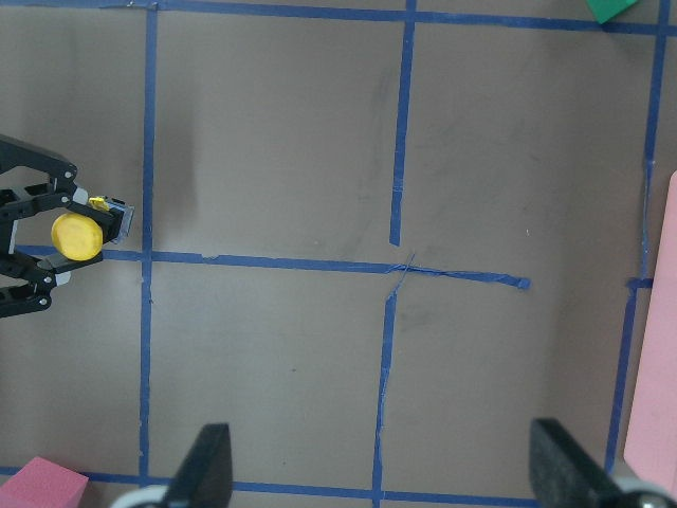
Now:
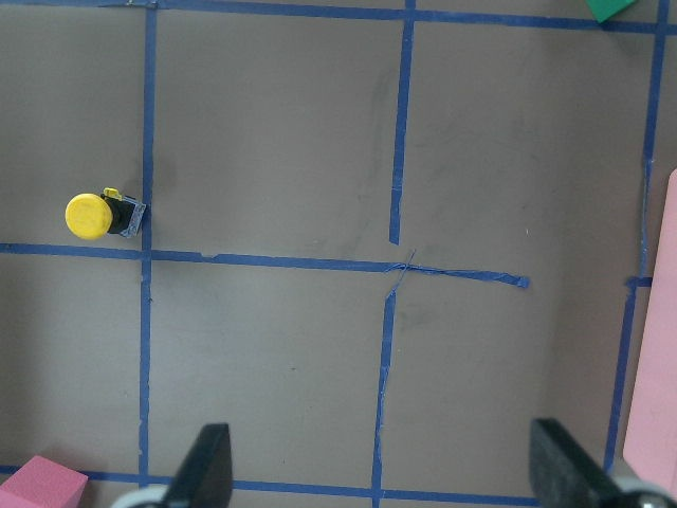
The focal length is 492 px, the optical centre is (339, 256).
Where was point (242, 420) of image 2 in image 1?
[242, 421]
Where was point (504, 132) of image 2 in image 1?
[504, 134]
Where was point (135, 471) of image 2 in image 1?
[136, 472]
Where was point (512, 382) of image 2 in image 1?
[513, 383]
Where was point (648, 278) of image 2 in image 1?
[649, 280]
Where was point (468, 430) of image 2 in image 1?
[468, 431]
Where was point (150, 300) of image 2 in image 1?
[151, 301]
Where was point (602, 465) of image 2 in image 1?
[603, 465]
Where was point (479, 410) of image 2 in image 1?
[480, 411]
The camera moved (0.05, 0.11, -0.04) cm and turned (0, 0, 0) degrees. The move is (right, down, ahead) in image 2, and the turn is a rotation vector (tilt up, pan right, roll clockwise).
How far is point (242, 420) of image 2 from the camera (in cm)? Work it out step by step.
In image 1: (242, 421)
Lens distortion: small
Corrected for the turn = (242, 421) rotated by (0, 0, 0) degrees = (242, 421)
Parallax in y = 421 - 420 = 1 px, too small to triangulate
Depth ~ 50.1 cm
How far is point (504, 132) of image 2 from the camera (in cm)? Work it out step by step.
In image 1: (504, 134)
Lens distortion: small
Corrected for the turn = (504, 134) rotated by (0, 0, 0) degrees = (504, 134)
Parallax in y = 134 - 132 = 2 px, too small to triangulate
Depth ~ 46.3 cm
